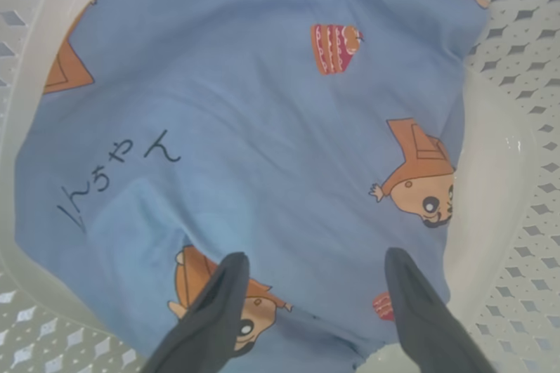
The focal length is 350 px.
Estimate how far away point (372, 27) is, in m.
0.119
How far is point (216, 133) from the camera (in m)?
0.117
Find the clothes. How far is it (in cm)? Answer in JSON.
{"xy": [272, 129], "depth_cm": 11.9}
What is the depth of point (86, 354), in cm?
14.7
